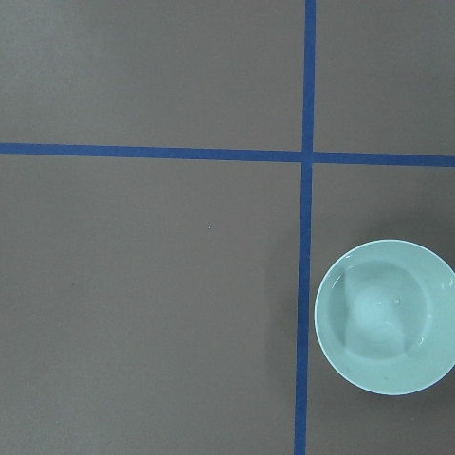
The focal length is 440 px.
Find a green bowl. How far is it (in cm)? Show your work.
Position in the image: (391, 310)
Edge pixels: (391, 240), (391, 394)
Size in pixels = 394 − 240 = 154 px
True size ≈ 12.3 cm
Distance = focal length × true size / size in pixels = 440 × 12.3 / 154 = 35.1 cm
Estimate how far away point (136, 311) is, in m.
0.40
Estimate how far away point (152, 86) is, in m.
0.41
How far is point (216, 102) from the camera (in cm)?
40.6
